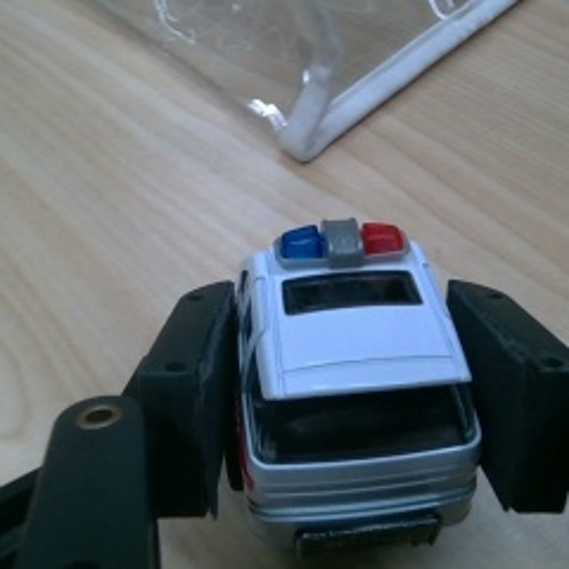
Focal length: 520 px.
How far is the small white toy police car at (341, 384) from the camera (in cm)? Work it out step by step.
True span ≈ 3.3 cm
Opposite edges: (240, 395), (469, 372)
Apparent span = sqrt((469 - 240)^2 + (395 - 372)^2) = 230 px
Depth = focal length * true span / apparent span = 520 * 3.3 / 230 = 7.5 cm
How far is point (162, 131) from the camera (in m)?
0.163
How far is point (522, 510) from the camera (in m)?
0.072
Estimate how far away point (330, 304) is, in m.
0.082
